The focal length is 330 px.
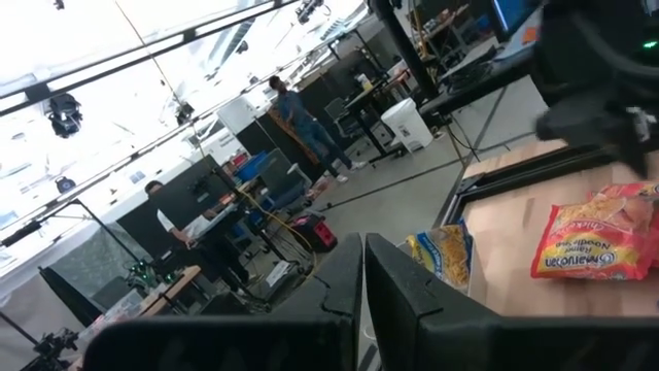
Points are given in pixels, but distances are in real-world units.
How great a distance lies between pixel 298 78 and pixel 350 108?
1237 millimetres

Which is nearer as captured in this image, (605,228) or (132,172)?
(605,228)

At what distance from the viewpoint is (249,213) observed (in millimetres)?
3349

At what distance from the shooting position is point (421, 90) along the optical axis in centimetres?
117.4

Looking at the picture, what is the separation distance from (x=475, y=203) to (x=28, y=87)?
2.679 meters

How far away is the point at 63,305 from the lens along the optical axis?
3.309m

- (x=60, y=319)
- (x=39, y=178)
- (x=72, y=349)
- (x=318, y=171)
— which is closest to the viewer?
(x=72, y=349)

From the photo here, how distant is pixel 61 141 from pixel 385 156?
3.903m

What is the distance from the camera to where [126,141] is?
13.757 ft

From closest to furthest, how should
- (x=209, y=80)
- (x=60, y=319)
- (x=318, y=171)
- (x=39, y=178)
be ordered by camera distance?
(x=60, y=319) < (x=39, y=178) < (x=209, y=80) < (x=318, y=171)

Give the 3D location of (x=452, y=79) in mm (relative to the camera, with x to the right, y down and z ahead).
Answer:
(419, -380, 1162)

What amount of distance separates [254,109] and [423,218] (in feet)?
11.063

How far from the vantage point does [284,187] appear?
4.223 m

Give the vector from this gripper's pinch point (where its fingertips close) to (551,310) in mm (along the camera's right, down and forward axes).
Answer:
(262, 132, 300)

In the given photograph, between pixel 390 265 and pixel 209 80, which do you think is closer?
pixel 390 265

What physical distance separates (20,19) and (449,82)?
10.676ft

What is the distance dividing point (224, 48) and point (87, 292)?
11.528ft

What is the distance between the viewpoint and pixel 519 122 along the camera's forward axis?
2890mm

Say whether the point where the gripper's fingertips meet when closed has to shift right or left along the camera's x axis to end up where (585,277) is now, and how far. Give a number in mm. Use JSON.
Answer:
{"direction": "right", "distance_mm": 277}

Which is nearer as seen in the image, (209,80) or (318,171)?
(209,80)

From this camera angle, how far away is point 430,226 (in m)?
2.519

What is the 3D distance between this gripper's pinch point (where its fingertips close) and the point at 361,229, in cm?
323.8

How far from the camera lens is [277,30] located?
5.029 metres

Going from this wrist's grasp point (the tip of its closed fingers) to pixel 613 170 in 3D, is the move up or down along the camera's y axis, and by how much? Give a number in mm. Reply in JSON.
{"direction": "up", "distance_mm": 49}

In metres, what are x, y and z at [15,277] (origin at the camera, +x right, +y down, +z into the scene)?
(-3.161, 0.888, 3.300)

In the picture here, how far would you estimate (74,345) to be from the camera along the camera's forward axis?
97.48 inches

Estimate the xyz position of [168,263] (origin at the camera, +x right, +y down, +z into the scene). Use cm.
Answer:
(-133.1, 60.4, 269.0)
